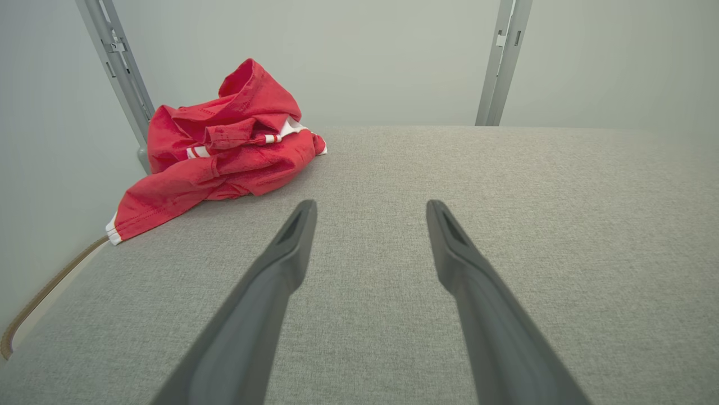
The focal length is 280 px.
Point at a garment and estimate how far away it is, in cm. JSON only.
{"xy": [224, 152], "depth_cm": 27.7}
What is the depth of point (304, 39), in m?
0.70
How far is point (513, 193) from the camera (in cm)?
31.7
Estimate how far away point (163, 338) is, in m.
0.20
